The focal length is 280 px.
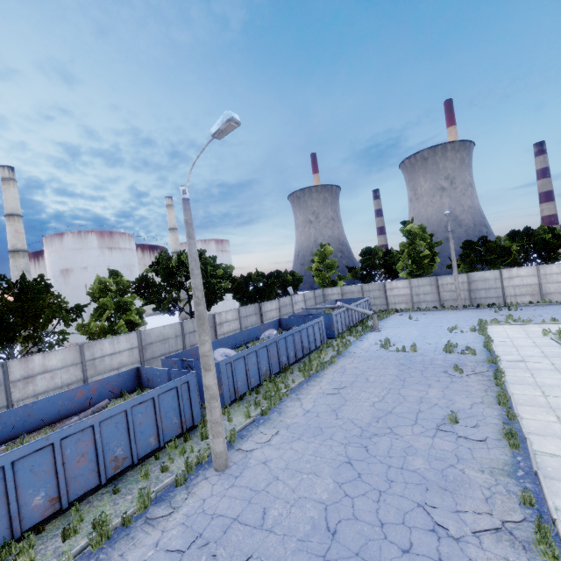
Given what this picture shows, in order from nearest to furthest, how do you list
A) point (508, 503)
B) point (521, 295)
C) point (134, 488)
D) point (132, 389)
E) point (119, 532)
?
point (508, 503) < point (119, 532) < point (134, 488) < point (132, 389) < point (521, 295)

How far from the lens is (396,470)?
774cm

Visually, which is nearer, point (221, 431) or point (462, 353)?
point (221, 431)

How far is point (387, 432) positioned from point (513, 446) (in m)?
3.38

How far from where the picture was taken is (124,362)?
16219 mm

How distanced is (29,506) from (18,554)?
1.07 m

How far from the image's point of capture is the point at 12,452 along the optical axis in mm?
6953

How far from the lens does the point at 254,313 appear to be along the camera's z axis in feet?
87.1

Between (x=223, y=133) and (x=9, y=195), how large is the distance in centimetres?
4512

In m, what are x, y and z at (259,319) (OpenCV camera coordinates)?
(-1.99, 3.77, 27.11)

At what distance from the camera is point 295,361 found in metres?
18.8

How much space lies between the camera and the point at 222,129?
7719mm

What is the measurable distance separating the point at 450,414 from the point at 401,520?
17.4 feet

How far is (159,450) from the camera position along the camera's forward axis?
10.3m

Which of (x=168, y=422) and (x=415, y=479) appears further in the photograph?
(x=168, y=422)

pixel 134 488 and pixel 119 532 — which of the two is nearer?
pixel 119 532

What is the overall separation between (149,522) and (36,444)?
358 cm

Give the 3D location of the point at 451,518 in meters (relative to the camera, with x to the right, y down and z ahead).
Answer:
(3.71, 5.16, 6.08)

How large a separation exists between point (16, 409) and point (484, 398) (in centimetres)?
1760

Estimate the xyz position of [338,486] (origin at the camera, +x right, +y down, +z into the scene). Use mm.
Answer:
(1542, 5462, 7422)

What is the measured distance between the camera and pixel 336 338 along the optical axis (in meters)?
23.2

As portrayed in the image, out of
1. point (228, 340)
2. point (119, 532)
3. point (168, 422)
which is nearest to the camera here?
point (119, 532)

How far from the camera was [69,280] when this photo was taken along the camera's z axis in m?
42.2
